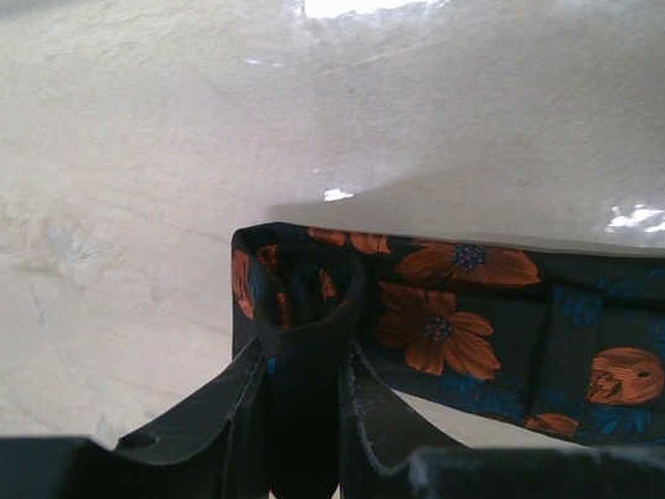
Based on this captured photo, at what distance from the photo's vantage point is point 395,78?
0.484 feet

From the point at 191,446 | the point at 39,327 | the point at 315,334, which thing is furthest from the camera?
the point at 39,327

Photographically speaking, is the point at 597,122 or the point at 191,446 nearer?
the point at 191,446

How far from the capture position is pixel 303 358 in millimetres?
108

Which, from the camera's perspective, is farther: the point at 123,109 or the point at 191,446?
the point at 123,109

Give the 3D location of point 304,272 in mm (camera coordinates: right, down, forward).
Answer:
(-10, 8, 167)

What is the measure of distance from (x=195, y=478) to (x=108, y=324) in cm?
20.4

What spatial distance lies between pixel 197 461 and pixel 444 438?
0.038 m

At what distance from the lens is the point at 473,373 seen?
155mm

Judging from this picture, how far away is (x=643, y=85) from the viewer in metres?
0.124

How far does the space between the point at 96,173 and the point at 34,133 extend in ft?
0.117

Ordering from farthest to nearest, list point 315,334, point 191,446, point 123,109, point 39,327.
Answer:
point 39,327, point 123,109, point 315,334, point 191,446

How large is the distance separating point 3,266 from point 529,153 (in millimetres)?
265

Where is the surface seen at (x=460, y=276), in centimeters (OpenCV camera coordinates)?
(4.1, 0.9, 15.3)

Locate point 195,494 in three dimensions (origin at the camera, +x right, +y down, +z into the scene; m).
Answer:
(-0.018, 0.031, 0.061)

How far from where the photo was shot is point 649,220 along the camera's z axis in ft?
0.439

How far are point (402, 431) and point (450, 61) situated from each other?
4.18 inches

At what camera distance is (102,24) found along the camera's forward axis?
0.181 metres

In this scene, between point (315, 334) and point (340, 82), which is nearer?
point (315, 334)

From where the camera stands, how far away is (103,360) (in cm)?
25.4

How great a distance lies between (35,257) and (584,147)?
25.0 centimetres

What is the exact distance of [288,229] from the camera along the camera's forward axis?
0.568ft

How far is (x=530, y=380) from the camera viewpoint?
0.484ft
